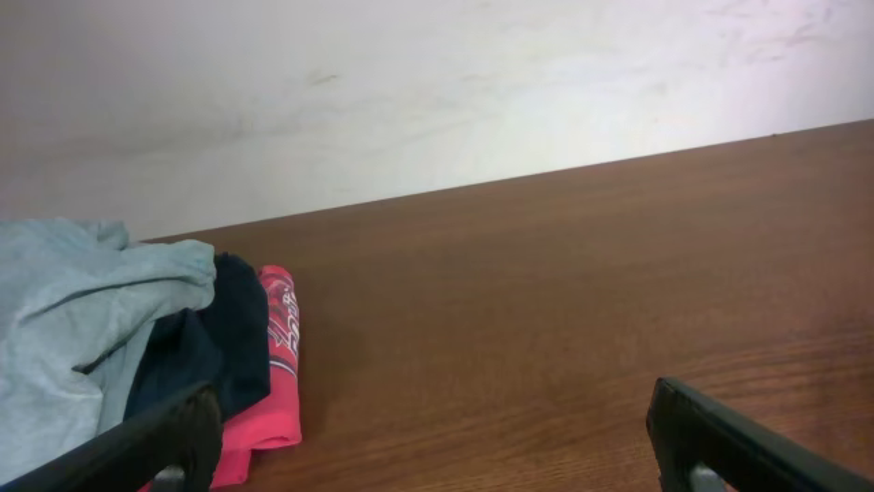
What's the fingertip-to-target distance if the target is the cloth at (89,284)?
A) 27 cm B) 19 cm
A) 27 cm
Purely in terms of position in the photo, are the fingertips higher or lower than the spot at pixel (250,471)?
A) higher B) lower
A) higher
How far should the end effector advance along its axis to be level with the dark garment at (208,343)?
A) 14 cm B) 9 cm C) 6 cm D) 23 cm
A) 14 cm
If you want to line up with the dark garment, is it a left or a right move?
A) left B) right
A) left
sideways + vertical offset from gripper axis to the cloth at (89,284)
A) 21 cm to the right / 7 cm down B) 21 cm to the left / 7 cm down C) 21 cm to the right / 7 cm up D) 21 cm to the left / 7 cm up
B) 21 cm to the left / 7 cm down
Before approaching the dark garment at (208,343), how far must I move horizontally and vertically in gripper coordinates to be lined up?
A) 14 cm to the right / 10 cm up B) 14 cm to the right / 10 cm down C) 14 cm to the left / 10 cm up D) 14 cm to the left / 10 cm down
D) 14 cm to the left / 10 cm down
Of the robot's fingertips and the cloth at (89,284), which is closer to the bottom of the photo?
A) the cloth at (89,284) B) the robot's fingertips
B) the robot's fingertips
